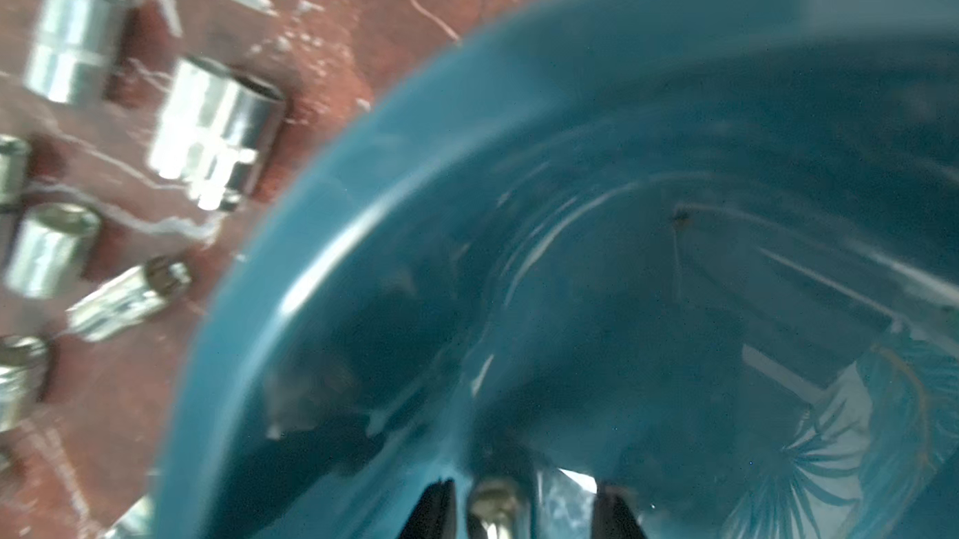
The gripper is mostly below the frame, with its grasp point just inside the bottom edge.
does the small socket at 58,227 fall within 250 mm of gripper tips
Yep
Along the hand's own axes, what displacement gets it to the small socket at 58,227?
107 mm left, then 43 mm up, then 34 mm forward
